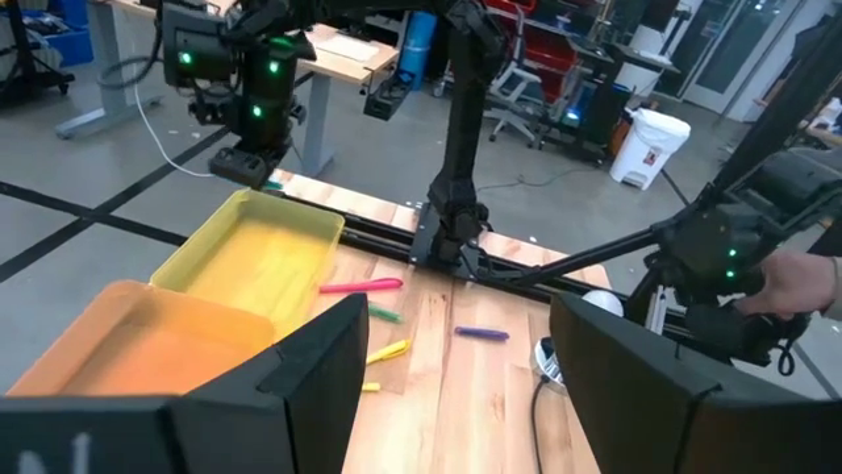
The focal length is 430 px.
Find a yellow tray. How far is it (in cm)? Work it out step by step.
Location: (253, 261)
Edges: (200, 229), (320, 283)
Size in pixels = sqrt((320 - 200)**2 + (283 - 229)**2) = 132 px
Actual size ~ 19.2 cm
Distance = focal length * actual size / size in pixels = 430 * 19.2 / 132 = 62.5 cm
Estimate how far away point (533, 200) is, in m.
3.125
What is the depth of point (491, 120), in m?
4.108
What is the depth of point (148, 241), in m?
1.847
